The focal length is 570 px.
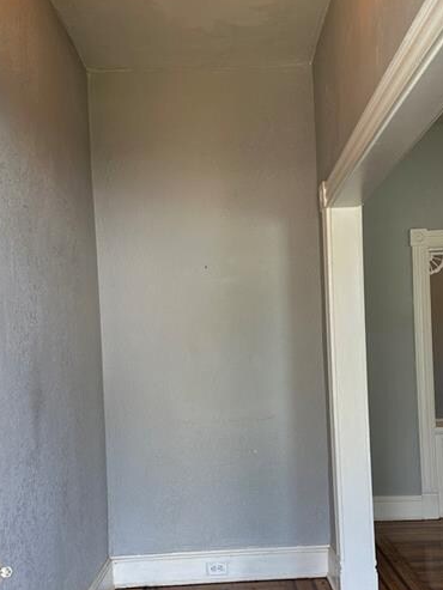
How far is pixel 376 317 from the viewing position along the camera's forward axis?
172 inches

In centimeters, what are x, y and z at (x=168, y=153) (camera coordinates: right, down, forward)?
(-31, -82, 347)

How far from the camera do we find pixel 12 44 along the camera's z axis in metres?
2.24

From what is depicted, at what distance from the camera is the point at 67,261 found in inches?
110

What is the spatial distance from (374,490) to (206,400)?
1.76 metres

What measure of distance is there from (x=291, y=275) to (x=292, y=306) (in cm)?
18

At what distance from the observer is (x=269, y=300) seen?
3.39 m

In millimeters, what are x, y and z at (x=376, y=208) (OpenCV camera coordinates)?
(1192, -655, 4462)

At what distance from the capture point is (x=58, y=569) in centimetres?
232

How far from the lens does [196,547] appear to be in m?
3.25

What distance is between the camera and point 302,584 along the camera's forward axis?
312cm

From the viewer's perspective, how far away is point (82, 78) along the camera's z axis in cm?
338

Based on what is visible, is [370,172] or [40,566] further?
[370,172]

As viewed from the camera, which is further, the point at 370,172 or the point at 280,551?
the point at 280,551

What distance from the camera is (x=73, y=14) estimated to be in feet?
9.62

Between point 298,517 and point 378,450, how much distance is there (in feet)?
4.12

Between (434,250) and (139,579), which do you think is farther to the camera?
(434,250)

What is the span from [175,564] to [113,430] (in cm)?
87

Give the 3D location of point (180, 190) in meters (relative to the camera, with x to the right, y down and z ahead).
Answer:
(-0.24, -0.60, 3.45)

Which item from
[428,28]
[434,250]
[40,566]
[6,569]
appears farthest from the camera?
[434,250]

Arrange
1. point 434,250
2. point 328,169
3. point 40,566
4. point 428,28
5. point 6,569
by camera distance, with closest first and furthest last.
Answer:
1. point 6,569
2. point 428,28
3. point 40,566
4. point 328,169
5. point 434,250

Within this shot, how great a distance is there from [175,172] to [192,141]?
0.21m

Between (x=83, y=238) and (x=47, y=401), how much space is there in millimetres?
1080
